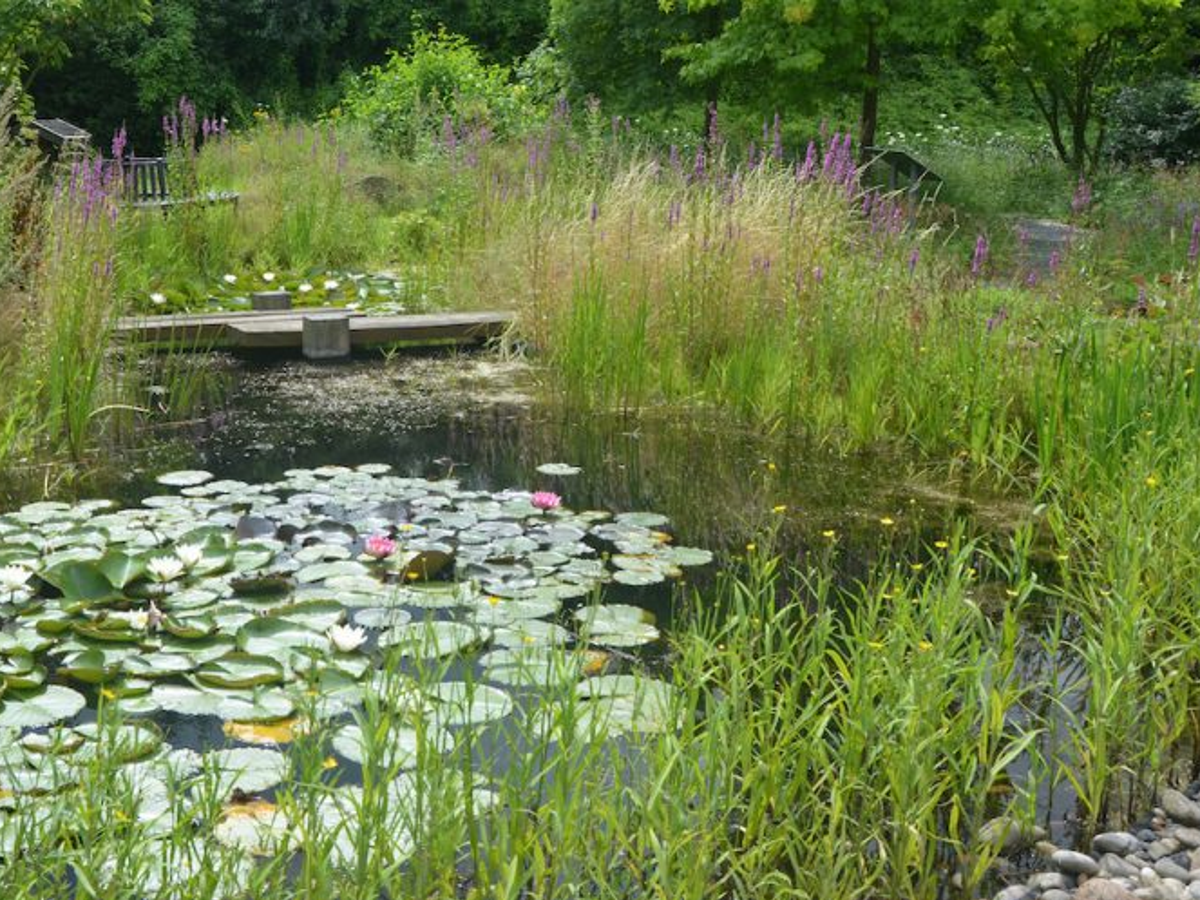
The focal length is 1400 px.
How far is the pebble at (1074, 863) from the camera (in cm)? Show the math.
Edges: (1049, 858), (1100, 868)
Real size ≈ 9.1 cm
Size in pixels = √((1100 − 1049)² + (868 − 858)²) = 52 px
Depth = focal length × real size / size in pixels = 1400 × 9.1 / 52 = 245.0 cm
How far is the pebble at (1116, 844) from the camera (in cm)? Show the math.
Edges: (1091, 843), (1140, 843)
Real size ≈ 8.9 cm
Size in pixels = 1140 − 1091 = 49 px
Depth = focal length × real size / size in pixels = 1400 × 8.9 / 49 = 254.3 cm
